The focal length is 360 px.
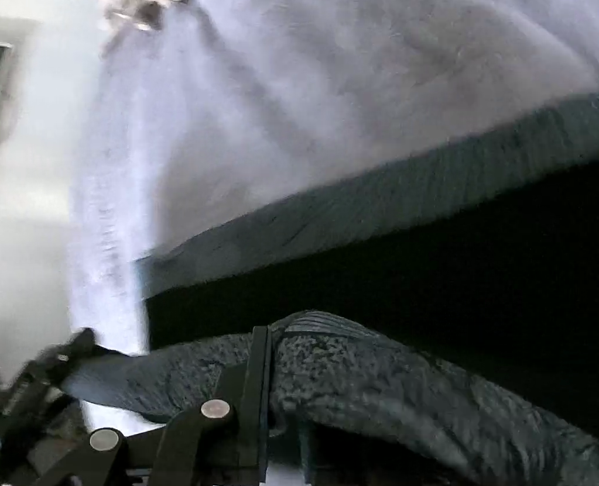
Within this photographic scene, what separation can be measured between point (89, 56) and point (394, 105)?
5.004 feet

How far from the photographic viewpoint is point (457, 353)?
0.148 metres

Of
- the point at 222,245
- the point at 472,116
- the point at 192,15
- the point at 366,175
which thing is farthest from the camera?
the point at 192,15

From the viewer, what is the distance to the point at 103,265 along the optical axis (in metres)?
0.450

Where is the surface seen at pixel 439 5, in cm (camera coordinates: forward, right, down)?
(15.8, 8.1, -13.4)

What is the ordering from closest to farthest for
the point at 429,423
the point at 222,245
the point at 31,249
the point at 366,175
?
the point at 429,423
the point at 366,175
the point at 222,245
the point at 31,249

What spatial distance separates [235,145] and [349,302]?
0.506 ft

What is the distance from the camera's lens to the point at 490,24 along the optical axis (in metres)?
0.140

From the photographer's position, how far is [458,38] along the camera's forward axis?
153 millimetres

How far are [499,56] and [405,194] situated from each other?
0.292 ft

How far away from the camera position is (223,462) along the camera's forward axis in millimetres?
64

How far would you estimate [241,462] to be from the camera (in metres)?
0.064

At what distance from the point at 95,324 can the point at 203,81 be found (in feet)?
1.270

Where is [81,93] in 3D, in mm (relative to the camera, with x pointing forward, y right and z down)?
(1140, -860, -602)

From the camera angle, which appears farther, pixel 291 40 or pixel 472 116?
pixel 291 40

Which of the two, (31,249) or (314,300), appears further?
(31,249)

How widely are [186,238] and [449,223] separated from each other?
0.224 m

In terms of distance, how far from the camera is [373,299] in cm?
18.0

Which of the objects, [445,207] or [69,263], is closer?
[445,207]

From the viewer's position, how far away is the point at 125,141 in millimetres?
426

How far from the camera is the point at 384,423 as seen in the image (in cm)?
7.1

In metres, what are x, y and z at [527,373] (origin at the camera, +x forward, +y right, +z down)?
(0.121, 0.097, 0.054)

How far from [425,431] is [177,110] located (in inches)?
13.93
